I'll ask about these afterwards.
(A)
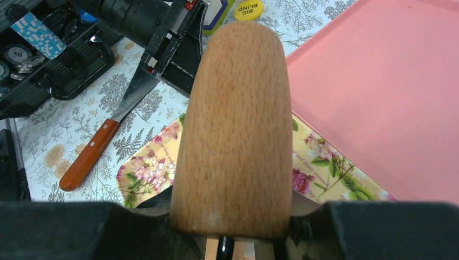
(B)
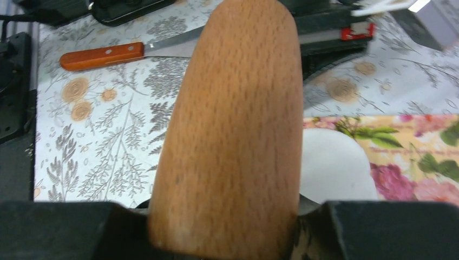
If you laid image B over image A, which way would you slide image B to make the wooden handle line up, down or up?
down
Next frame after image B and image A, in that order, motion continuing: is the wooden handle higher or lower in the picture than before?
lower
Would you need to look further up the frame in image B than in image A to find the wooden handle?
yes
